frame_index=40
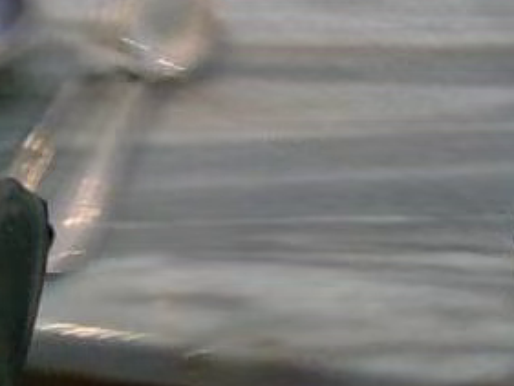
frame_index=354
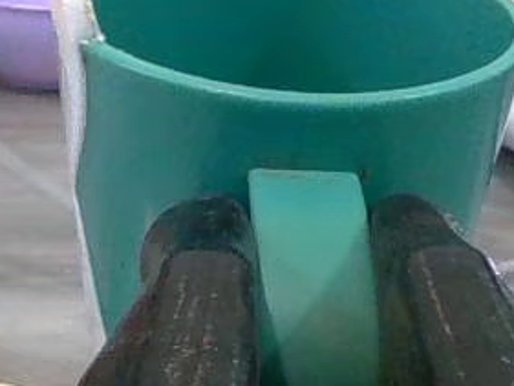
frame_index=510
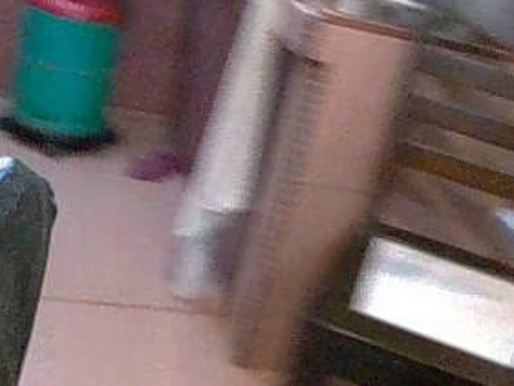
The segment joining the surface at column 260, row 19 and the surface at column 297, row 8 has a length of 112 mm.
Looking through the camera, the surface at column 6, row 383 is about 83 mm away.
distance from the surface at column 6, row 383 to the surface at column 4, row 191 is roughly 22 mm
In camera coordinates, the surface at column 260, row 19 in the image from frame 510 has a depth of 1319 mm.
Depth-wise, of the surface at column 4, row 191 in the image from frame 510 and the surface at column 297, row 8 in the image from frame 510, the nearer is the surface at column 4, row 191 in the image from frame 510.
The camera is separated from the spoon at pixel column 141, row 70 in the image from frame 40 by 317 mm.
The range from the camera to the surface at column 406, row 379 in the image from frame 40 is 183 mm.
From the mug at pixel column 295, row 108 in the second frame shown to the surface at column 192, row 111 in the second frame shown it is 13 mm.
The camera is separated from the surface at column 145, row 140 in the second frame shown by 104 mm.
